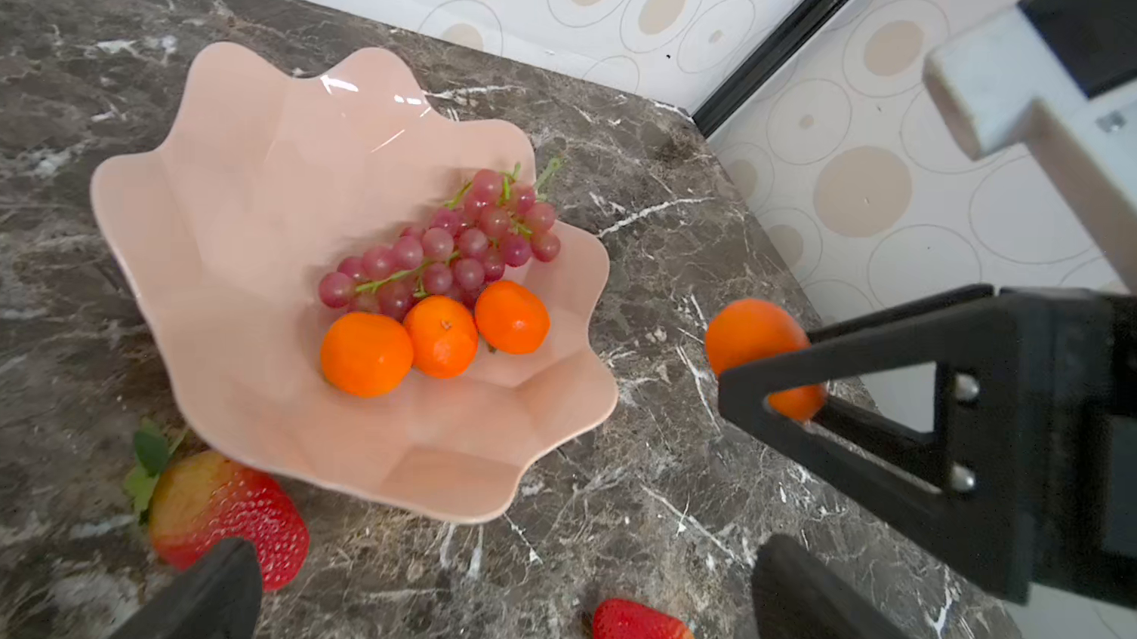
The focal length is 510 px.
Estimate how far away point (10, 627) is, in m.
0.165
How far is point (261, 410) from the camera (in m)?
0.196
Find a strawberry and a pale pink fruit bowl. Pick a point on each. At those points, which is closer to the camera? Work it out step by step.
Strawberry: pixel (223, 515), depth ≈ 18.3 cm
Pale pink fruit bowl: pixel (255, 202), depth ≈ 26.7 cm
Depths: 18.3 < 26.7
Closer to the camera: strawberry
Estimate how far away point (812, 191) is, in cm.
67.2
